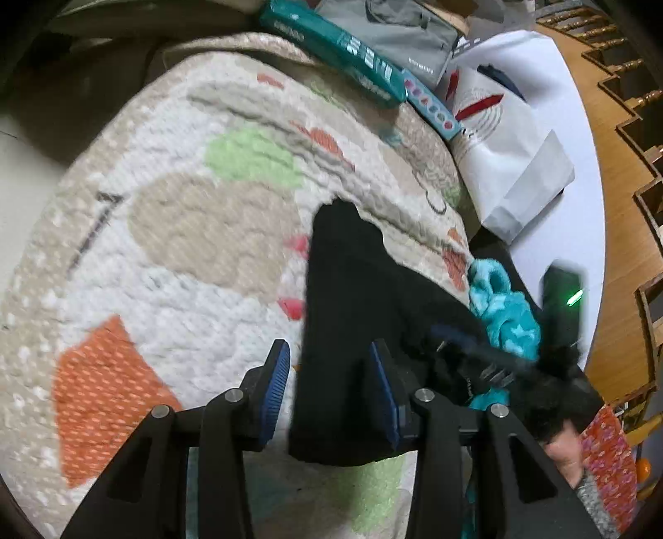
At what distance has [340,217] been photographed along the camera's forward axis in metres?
0.245

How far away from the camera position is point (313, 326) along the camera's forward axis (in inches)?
6.93

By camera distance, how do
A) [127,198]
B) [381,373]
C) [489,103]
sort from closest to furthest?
[381,373] → [127,198] → [489,103]

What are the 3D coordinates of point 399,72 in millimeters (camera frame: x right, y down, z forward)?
(148, -444, 401)

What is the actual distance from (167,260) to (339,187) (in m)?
0.198

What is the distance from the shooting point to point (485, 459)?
0.051m

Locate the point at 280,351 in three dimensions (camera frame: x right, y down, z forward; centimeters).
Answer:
(-2.2, 3.2, 10.7)

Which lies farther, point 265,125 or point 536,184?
point 536,184

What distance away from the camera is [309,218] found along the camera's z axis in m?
0.221

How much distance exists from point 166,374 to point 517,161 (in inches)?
27.23

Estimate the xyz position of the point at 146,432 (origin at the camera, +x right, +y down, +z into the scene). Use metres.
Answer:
(-0.055, 0.046, 0.051)

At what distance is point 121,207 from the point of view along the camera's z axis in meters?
0.113

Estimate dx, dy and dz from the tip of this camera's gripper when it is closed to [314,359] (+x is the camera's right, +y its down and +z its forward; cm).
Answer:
(-1.1, 1.9, 3.5)

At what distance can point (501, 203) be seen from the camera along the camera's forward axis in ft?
1.598

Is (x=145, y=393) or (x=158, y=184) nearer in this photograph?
(x=145, y=393)

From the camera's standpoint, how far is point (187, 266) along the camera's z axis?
0.131 m

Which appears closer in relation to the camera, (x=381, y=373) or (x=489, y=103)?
(x=381, y=373)

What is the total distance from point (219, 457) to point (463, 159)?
0.691m

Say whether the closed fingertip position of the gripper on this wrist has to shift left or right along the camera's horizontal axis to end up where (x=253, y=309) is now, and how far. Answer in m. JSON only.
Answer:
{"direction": "left", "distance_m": 0.047}

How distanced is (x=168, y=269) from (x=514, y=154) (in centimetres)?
66.7

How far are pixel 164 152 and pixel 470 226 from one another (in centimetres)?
67.5

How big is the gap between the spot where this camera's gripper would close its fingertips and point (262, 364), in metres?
0.044

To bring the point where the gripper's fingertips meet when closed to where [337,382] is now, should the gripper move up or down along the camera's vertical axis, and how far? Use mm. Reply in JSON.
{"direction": "down", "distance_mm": 34}

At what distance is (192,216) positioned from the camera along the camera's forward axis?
142 millimetres

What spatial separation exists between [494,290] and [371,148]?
1.162ft

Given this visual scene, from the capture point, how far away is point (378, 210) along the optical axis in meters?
0.298

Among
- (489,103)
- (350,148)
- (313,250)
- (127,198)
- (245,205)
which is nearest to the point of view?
(127,198)
